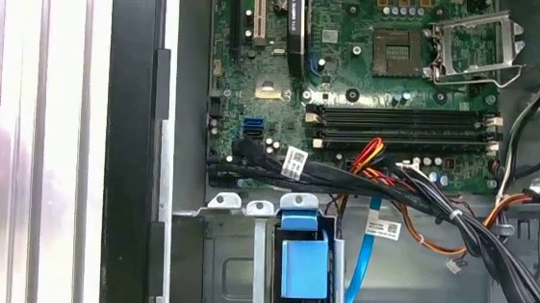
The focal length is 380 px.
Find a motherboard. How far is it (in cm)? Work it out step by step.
Pixel: (330, 40)
Endpoints: (212, 66), (488, 73)
Span in pixels = √((488 - 212)² + (73 - 66)²) = 276 px
Actual span ≈ 23.1 cm
Depth = focal length × actual span / span in pixels = 380 × 23.1 / 276 = 31.8 cm
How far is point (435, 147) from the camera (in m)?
0.307
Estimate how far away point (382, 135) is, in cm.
31.3
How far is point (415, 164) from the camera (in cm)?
31.2
